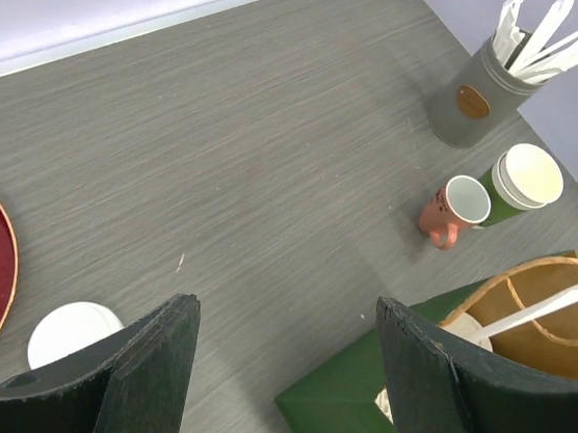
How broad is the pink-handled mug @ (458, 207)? 62 millimetres
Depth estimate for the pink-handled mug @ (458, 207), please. 548 millimetres
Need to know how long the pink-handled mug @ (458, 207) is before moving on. 94 millimetres
